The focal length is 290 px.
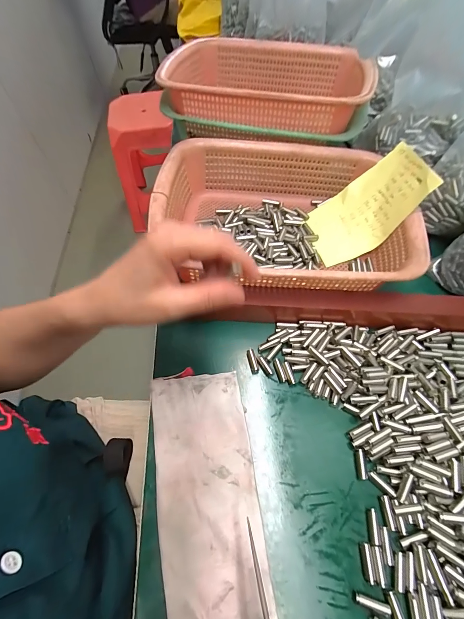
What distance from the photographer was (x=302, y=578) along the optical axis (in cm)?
22.1

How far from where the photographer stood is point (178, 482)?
9.87 inches

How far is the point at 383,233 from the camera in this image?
14.48 inches

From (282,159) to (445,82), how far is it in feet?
0.68

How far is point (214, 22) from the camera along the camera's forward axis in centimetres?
79.1

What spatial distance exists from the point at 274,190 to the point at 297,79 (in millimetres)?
245

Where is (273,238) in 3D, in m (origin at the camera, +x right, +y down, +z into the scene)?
(0.054, -0.091, 0.389)

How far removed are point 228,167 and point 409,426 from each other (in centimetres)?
37.9

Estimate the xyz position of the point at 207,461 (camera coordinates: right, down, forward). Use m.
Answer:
(-0.023, 0.139, 0.261)

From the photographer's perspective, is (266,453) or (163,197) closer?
(266,453)

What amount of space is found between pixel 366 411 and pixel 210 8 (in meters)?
1.10

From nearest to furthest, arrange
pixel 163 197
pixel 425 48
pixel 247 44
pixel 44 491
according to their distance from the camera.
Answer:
pixel 44 491
pixel 163 197
pixel 425 48
pixel 247 44

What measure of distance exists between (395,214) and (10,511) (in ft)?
1.44

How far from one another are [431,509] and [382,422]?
7.2cm

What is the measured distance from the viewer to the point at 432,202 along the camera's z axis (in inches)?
15.39

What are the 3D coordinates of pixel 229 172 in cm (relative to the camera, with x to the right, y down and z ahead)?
(-0.4, -19.2, 42.3)

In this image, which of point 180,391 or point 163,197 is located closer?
point 180,391

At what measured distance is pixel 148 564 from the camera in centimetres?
22.4

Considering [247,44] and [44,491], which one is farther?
[247,44]

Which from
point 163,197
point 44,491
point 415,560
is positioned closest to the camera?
point 44,491

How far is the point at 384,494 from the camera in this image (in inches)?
9.81

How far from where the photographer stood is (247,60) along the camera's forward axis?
0.52 m

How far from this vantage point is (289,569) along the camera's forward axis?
8.81 inches
